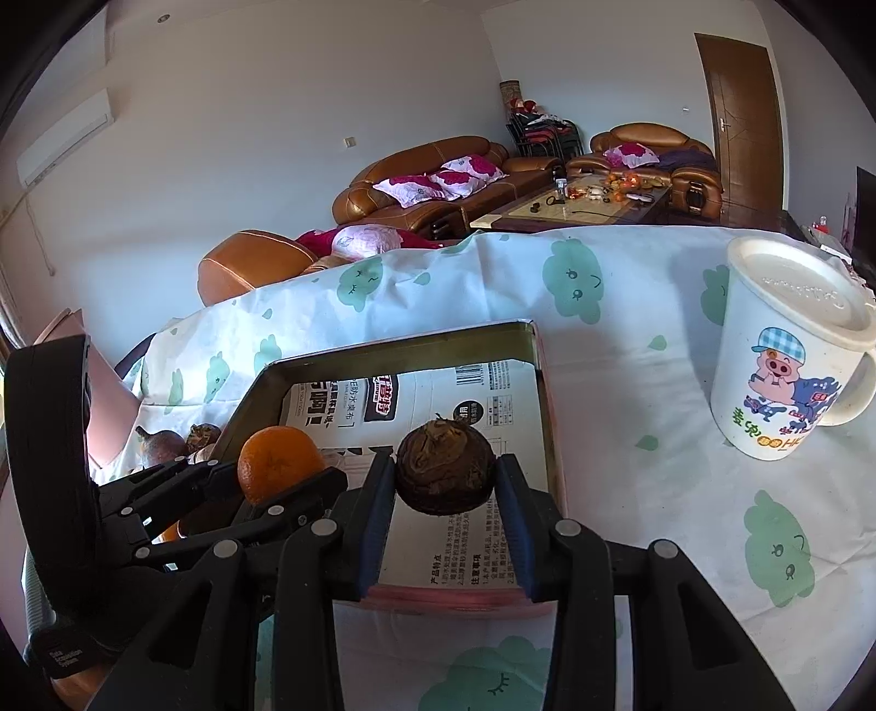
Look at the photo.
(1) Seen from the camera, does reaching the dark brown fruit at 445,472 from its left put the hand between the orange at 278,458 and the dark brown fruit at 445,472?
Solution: Yes.
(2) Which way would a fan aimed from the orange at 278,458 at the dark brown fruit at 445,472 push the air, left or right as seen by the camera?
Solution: Right.
